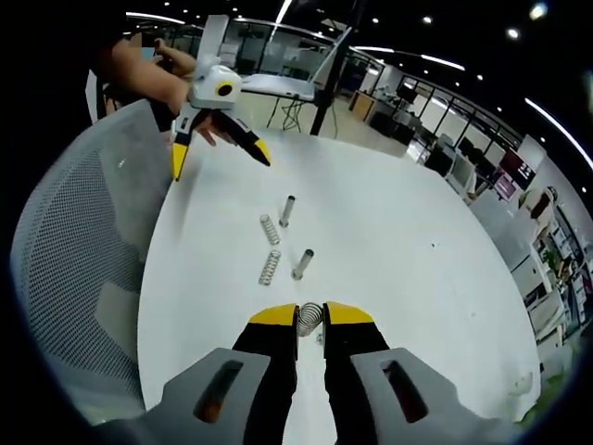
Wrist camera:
* **the spring located at column 312, row 316 range from camera:** 0.117 metres
* **the point at column 419, row 292 compared to the point at column 301, row 311, nearer:** the point at column 301, row 311
* **the point at column 266, row 218 distance to camera:** 0.321 metres
* **dist the spring located at column 312, row 316 to the point at column 167, row 343:** 0.180 metres
* **the point at column 187, row 164 → the point at column 156, row 191 length:** 0.110 metres
* **camera depth of the point at column 156, row 191:** 0.285 metres
* **which farther the point at column 167, row 343 or the point at column 187, row 164:** the point at column 187, row 164
